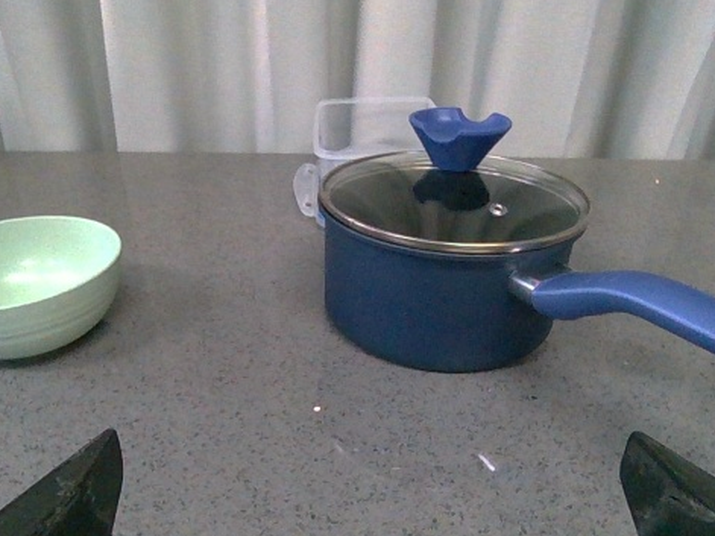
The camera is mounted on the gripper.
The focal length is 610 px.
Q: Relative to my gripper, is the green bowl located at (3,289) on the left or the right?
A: Left
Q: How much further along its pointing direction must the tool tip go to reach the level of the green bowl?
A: About 31 cm
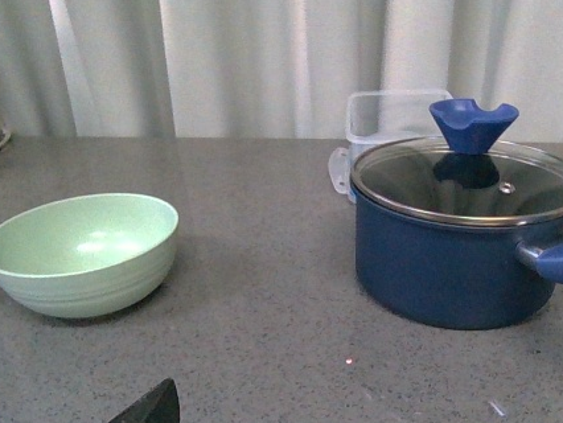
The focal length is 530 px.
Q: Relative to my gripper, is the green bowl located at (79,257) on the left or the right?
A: Left
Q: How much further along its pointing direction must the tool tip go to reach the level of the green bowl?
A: About 31 cm
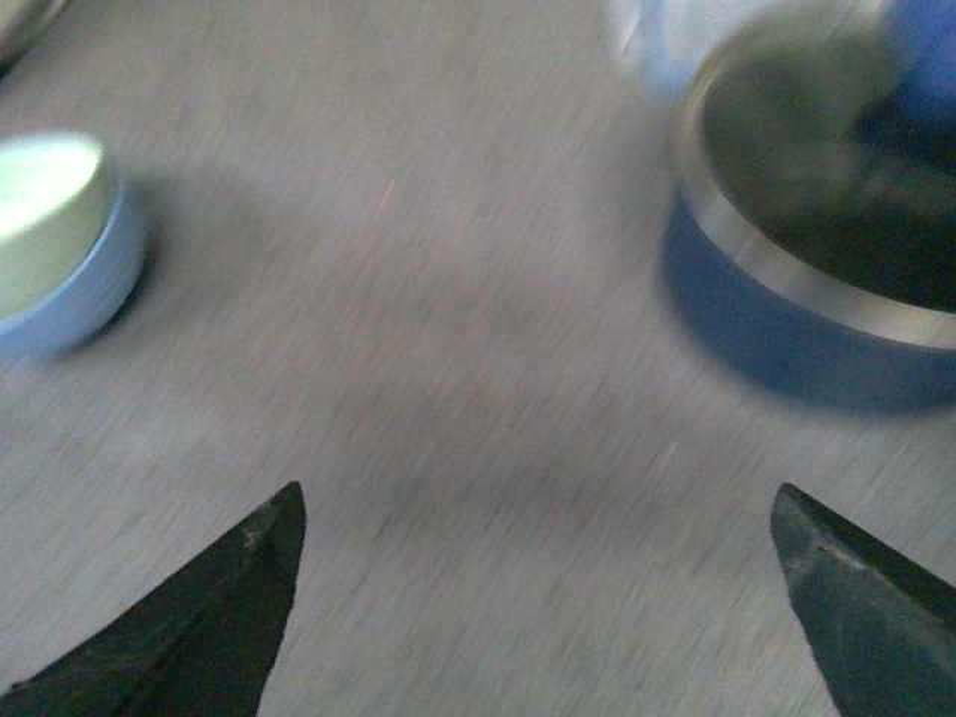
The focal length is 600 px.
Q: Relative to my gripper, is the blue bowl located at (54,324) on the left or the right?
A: Left
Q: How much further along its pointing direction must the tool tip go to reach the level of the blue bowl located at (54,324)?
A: About 19 cm
